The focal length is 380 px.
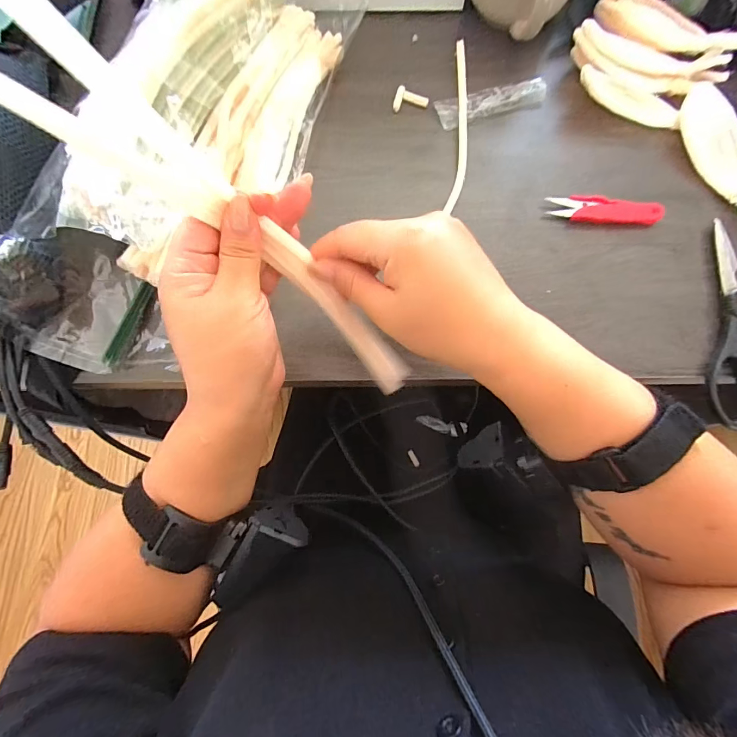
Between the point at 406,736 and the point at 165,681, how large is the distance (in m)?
0.136

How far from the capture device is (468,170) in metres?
0.368

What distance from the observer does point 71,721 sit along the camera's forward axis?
0.184 meters

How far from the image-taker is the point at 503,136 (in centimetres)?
38.1

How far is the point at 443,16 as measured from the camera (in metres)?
0.425

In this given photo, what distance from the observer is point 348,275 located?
8.87 inches

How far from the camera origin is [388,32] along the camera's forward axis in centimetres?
41.7

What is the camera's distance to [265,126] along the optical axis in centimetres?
34.5

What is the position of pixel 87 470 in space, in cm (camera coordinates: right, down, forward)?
(-22.0, 8.0, 29.7)

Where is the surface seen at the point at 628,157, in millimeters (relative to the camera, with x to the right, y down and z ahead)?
(262, -212, 382)

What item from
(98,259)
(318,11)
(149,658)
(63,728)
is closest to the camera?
(63,728)

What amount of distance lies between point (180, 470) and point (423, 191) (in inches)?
12.47

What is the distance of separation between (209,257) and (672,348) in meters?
0.371

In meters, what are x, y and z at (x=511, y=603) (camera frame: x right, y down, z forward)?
(0.096, 0.159, 0.257)

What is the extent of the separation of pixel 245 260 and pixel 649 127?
0.432 meters

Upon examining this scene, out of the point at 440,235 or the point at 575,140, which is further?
the point at 575,140

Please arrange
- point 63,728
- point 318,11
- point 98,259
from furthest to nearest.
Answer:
point 318,11 > point 98,259 > point 63,728

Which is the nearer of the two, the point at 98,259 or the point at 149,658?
the point at 149,658

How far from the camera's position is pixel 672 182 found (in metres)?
0.376

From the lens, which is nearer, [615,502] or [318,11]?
[615,502]

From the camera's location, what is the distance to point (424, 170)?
1.228 feet

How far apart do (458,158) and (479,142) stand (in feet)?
0.102

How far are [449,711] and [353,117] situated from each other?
18.54 inches
